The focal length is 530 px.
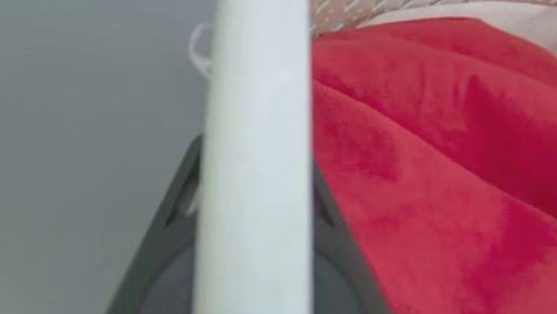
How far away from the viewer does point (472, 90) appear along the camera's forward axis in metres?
0.160

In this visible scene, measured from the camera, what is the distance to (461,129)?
160 millimetres

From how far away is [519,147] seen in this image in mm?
163

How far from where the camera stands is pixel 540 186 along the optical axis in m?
0.164

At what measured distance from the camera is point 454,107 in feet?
0.522
